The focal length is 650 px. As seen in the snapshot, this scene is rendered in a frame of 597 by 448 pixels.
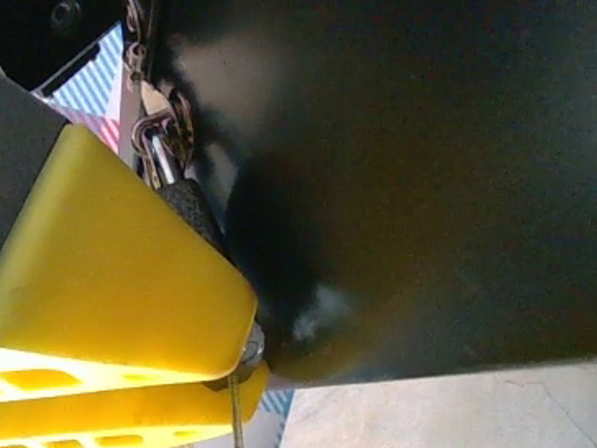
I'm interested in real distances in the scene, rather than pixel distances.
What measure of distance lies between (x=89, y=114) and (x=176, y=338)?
0.604 meters

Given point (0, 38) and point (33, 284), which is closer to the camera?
point (33, 284)

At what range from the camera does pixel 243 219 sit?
12.1cm

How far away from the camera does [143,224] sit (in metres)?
0.090

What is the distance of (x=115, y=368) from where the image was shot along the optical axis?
3.30 inches

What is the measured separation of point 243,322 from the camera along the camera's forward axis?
0.097m

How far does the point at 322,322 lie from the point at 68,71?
106 mm

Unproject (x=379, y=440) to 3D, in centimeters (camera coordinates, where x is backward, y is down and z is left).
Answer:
(-42.1, 14.3, -5.3)

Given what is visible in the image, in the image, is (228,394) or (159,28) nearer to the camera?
(228,394)

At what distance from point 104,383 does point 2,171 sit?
3.3cm

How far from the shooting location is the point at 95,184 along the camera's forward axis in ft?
0.287

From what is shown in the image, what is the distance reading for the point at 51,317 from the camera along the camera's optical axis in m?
0.080

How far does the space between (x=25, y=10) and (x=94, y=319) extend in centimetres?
9.3

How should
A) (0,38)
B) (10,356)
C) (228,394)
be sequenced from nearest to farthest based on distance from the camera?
(10,356), (228,394), (0,38)

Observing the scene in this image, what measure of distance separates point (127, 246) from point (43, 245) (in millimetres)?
11

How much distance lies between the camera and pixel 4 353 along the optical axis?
77 mm

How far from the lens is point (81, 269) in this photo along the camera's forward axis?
0.083m

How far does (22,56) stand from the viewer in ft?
0.489

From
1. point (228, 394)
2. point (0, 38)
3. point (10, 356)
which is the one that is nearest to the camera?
point (10, 356)

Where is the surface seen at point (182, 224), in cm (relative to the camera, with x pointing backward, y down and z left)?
(-9.4, 0.0, 1.7)

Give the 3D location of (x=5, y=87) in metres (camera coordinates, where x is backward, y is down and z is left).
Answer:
(-0.093, -0.020, 0.043)

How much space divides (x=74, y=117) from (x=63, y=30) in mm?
520
